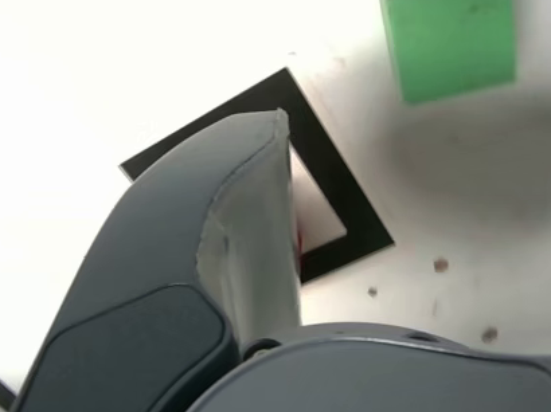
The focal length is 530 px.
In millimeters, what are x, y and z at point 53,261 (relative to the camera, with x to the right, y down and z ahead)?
(-123, 30, 293)

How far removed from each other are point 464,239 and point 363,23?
0.12m

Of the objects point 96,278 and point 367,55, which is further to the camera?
point 367,55

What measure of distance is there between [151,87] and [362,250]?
131 millimetres

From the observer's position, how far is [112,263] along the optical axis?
81 millimetres

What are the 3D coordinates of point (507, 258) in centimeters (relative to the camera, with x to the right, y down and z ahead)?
(11.7, 2.6, 26.4)

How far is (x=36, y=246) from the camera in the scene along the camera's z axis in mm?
289

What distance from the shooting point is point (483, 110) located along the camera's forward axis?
0.23 metres

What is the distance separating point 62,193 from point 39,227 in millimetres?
27

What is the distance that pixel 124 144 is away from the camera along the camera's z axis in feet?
0.83

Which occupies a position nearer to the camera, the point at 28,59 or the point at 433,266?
the point at 28,59

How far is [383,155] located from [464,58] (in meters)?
0.07

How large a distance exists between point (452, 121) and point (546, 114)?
1.59 inches

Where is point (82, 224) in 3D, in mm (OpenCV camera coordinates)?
(-101, 10, 278)

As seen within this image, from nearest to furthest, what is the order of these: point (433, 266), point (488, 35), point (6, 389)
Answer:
point (488, 35)
point (433, 266)
point (6, 389)

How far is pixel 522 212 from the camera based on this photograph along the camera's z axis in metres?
0.25

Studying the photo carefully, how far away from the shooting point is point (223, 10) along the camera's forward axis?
8.48 inches

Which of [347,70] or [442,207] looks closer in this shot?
[347,70]

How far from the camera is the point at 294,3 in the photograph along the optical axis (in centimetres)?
21.1

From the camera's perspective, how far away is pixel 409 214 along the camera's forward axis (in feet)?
0.84

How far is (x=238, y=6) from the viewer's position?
0.701 ft

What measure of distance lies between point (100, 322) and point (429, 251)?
0.22 m

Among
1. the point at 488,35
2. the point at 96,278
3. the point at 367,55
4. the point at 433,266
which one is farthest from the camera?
the point at 433,266
